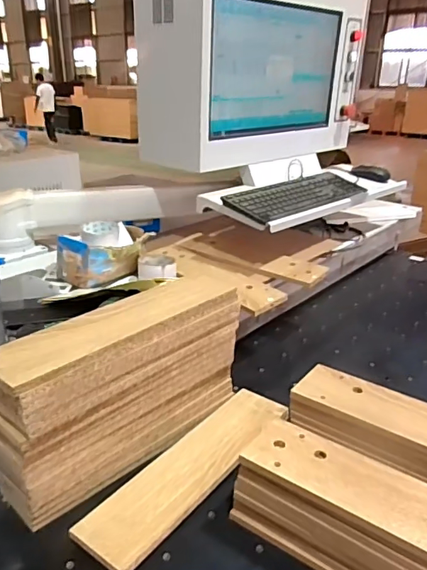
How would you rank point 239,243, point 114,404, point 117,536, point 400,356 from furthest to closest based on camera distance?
point 239,243 > point 400,356 > point 114,404 > point 117,536

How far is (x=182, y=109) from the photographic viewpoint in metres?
1.06

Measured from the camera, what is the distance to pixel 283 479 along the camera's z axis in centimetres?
53.7

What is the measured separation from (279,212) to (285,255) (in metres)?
0.11

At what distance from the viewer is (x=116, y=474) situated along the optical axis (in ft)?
2.14

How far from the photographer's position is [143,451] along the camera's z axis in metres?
0.69

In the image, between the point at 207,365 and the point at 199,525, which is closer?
the point at 199,525

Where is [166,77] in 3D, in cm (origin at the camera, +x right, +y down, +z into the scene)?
(-10.0, -43.7, 105.0)

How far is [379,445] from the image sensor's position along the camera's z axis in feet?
2.06

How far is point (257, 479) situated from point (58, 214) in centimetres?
80.6

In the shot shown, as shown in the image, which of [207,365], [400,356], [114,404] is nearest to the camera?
[114,404]

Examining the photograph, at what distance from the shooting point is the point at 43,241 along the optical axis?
3.938 feet

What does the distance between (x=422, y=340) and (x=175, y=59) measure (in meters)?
0.78

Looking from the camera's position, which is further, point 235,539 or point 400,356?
point 400,356

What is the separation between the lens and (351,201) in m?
1.20

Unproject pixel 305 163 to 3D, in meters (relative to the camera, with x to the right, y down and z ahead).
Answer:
(0.243, -0.319, 1.315)

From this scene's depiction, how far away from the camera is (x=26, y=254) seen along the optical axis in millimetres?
1137

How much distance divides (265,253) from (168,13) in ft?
1.73

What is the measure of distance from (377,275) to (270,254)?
44.0cm

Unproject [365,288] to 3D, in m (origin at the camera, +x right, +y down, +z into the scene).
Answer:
(0.401, 0.010, 1.297)

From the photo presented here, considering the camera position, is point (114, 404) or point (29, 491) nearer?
point (29, 491)

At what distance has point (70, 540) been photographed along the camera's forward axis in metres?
0.55

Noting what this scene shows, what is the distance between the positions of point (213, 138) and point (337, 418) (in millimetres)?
676
